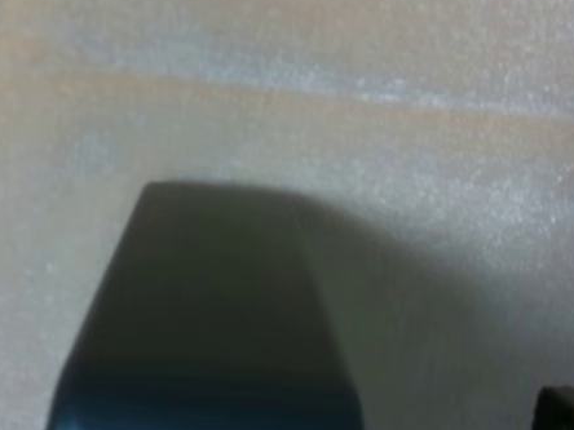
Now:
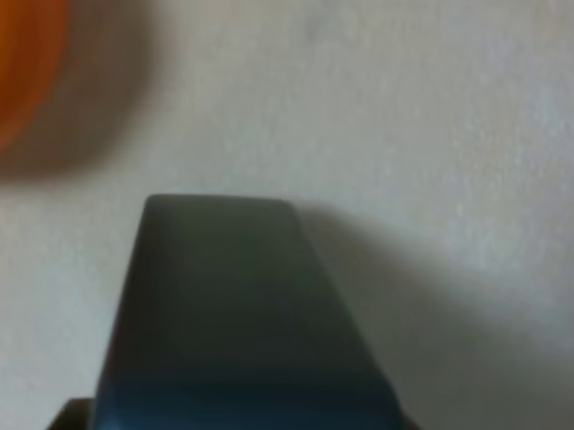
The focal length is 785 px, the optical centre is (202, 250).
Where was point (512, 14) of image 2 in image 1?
out of view
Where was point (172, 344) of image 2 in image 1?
on the gripper
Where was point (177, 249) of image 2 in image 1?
moved
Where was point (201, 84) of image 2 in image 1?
out of view
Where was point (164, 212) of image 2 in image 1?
moved
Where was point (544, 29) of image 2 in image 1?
out of view
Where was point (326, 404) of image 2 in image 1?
on the gripper
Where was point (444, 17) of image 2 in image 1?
out of view
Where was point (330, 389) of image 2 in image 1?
on the gripper
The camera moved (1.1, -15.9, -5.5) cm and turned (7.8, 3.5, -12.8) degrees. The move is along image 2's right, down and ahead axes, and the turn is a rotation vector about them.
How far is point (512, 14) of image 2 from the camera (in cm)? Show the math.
Match in image 1: out of view, so can't triangulate
Estimated depth: about 18.4 cm
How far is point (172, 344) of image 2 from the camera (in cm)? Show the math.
Match in image 1: it moves with the camera, so can't triangulate
Estimated depth: about 9.5 cm
